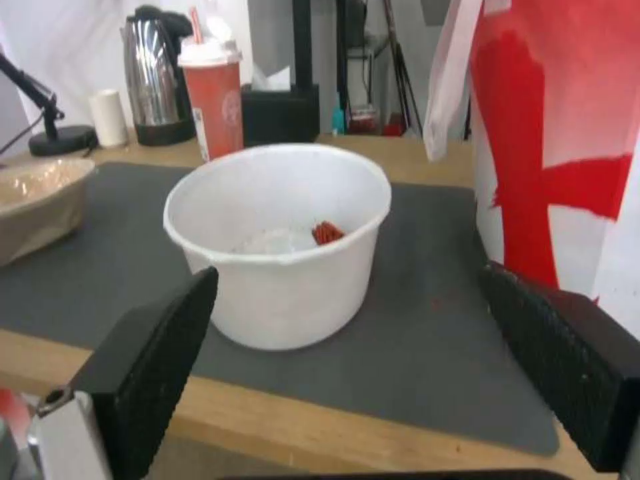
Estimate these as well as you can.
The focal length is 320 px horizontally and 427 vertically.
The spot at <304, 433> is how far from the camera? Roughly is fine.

Roughly 25 cm.

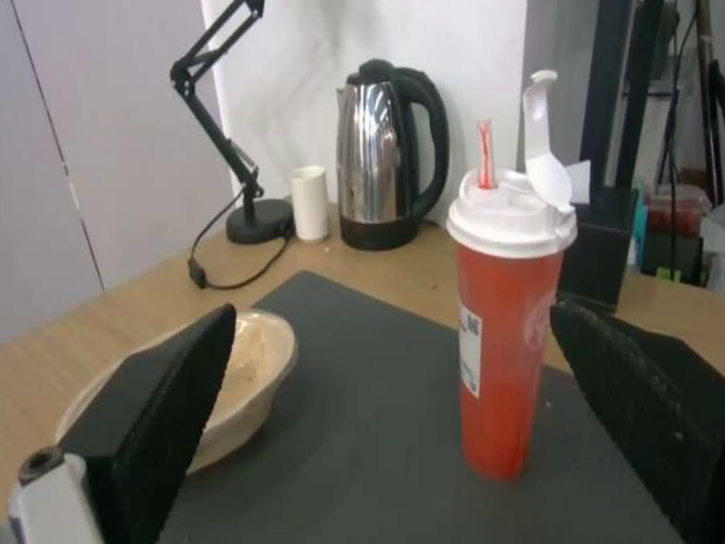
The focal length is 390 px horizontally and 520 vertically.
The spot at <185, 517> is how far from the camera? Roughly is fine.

Roughly 34 cm.

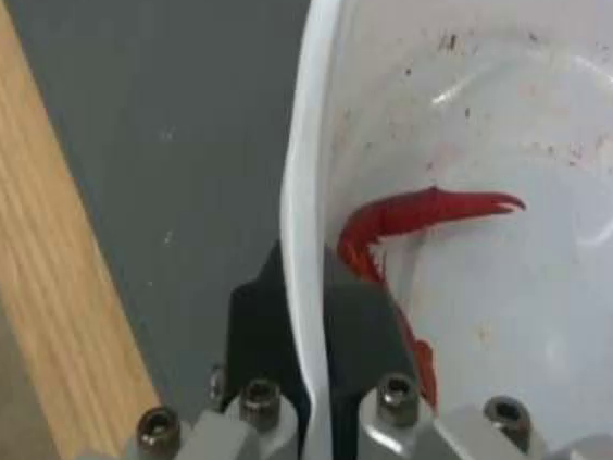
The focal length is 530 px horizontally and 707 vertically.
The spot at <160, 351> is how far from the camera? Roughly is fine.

Roughly 16 cm.

